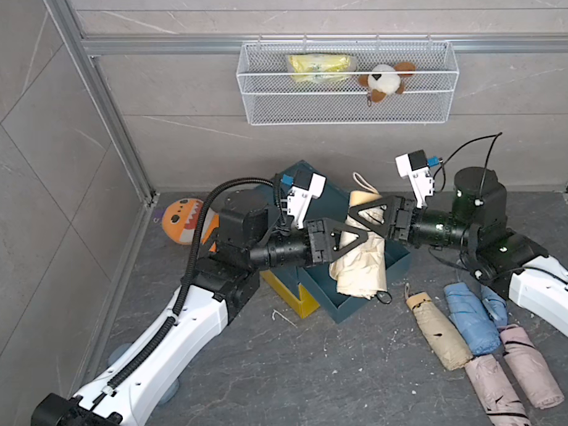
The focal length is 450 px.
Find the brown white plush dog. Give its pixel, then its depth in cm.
(384, 79), 87.1 cm
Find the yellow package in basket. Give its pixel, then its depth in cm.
(304, 66), 85.4 cm
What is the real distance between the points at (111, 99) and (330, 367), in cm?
78.2
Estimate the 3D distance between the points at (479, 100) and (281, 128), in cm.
48.0
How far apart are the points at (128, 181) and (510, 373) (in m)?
1.041
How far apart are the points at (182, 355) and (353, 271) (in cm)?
27.6
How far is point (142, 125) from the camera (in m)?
1.111
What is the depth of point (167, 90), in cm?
104.3
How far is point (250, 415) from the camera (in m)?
0.857
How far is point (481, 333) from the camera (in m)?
0.925
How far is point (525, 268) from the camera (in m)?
0.569
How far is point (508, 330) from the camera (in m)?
0.956
